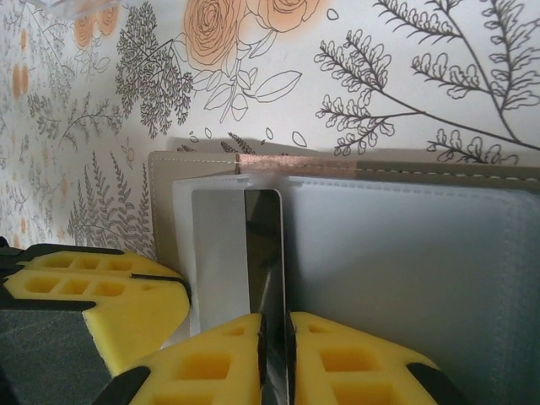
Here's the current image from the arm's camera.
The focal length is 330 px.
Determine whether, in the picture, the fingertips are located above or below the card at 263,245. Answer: Below.
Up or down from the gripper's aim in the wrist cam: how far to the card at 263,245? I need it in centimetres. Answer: 1.4 cm up.
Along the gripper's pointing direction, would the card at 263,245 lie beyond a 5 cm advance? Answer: No.
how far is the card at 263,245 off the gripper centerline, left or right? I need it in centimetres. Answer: 0.4 cm left.
